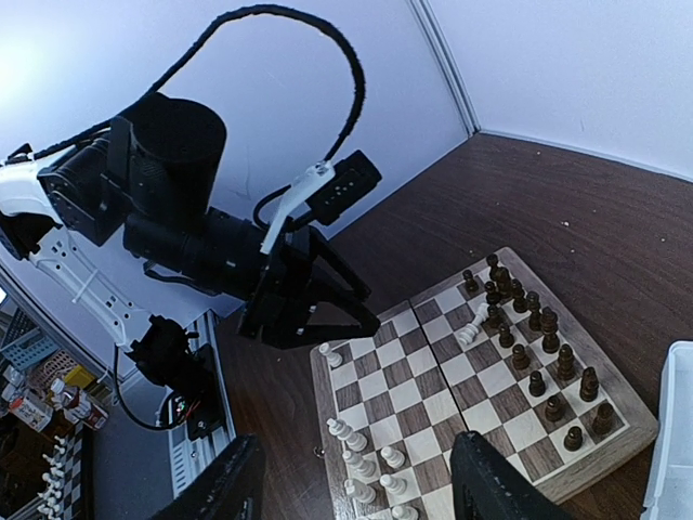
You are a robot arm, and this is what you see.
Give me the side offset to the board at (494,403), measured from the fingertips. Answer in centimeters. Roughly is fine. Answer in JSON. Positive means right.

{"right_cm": 13}

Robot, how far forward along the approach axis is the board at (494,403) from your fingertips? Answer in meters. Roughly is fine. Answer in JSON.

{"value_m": 0.16}

